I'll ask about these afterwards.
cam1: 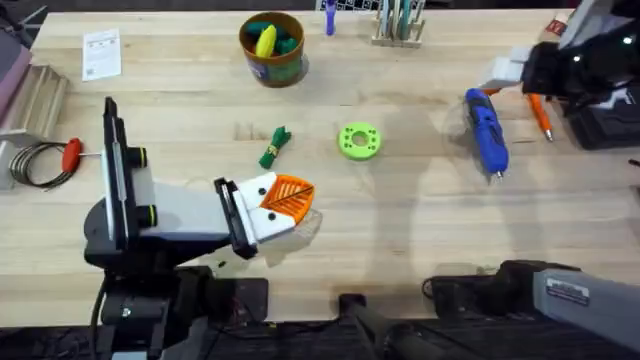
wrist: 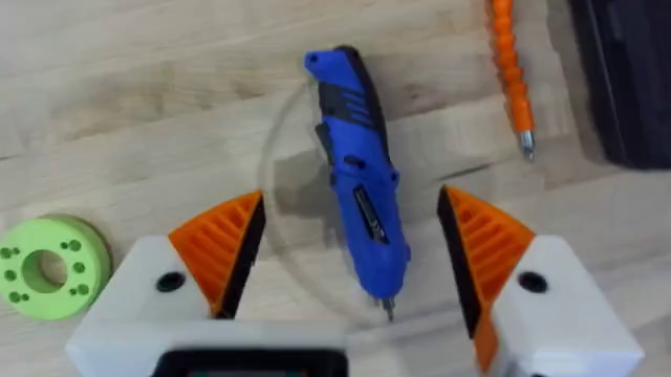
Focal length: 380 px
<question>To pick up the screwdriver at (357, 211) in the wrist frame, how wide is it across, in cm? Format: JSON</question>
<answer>{"result_cm": 5}</answer>
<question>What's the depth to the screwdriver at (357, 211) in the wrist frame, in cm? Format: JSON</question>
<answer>{"result_cm": 30}</answer>
